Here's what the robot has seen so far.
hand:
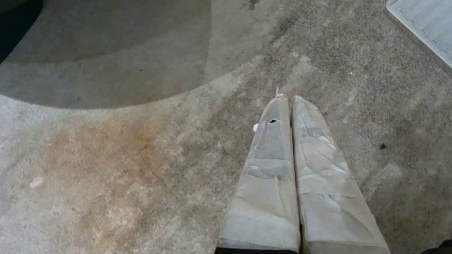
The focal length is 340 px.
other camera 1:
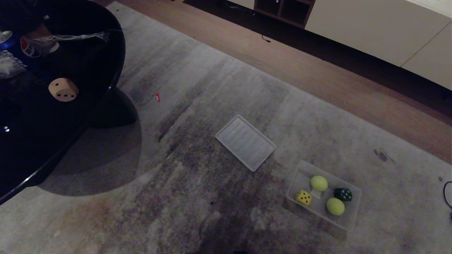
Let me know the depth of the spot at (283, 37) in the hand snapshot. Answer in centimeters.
71.6 cm.
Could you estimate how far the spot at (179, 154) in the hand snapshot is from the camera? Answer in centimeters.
67.3 cm.
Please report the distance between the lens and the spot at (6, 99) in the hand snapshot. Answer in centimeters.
74.4 cm.
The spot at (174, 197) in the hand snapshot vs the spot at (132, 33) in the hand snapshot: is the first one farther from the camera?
No.
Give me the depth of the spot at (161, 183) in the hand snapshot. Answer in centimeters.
66.1 cm.
